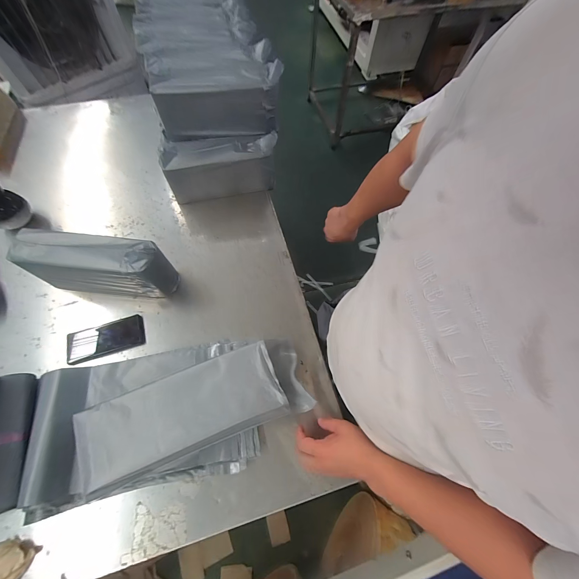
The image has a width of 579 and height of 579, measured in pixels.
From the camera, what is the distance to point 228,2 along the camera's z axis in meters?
0.800

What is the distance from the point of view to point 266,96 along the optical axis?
0.671 m

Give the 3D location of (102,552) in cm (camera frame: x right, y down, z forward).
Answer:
(-33.9, 47.7, 47.9)

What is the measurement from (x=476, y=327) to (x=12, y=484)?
769 mm

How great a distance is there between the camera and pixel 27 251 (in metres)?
0.573

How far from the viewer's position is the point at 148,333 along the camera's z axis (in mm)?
642

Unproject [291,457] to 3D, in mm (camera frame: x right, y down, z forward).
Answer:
(5, 351, 551)

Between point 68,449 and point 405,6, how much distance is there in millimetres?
2488

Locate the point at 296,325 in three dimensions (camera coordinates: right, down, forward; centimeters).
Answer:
(1.9, 9.1, 66.7)

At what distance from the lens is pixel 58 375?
0.553 m

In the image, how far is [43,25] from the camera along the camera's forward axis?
56.11 inches

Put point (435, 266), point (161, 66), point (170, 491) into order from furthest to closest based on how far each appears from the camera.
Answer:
point (161, 66), point (170, 491), point (435, 266)

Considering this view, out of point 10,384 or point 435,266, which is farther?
point 10,384

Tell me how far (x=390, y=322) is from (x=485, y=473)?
14.6 cm

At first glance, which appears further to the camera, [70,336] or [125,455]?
[70,336]

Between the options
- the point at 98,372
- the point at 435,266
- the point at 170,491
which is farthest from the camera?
the point at 98,372

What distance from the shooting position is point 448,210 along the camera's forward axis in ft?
0.741

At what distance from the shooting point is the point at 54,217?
81.2cm

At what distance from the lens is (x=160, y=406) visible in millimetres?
476

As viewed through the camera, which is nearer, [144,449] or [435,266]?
[435,266]

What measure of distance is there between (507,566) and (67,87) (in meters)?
2.593

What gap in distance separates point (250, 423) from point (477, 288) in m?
0.446

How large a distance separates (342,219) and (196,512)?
687mm
